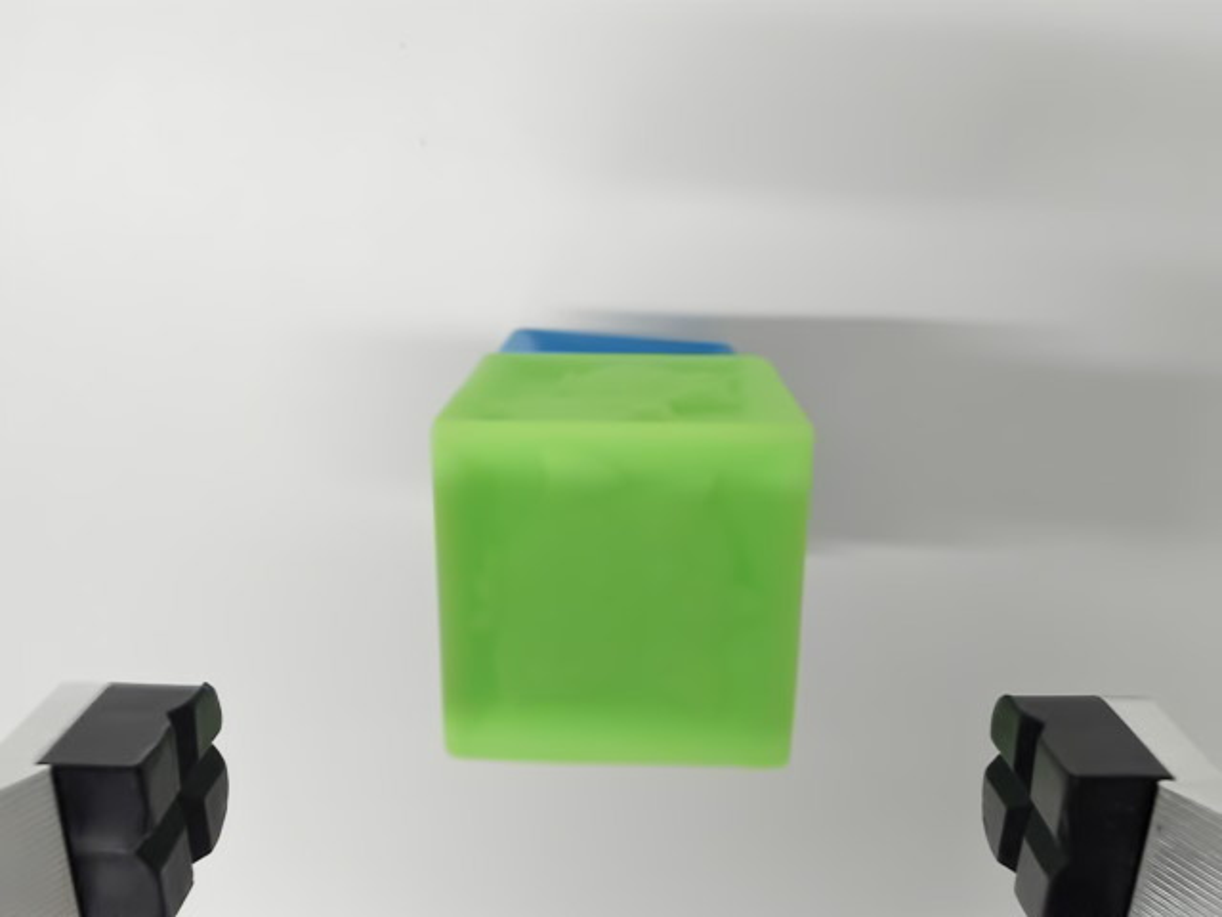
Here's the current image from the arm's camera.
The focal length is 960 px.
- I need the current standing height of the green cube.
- 0.107 m.
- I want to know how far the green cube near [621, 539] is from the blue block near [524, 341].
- 0.101 m.
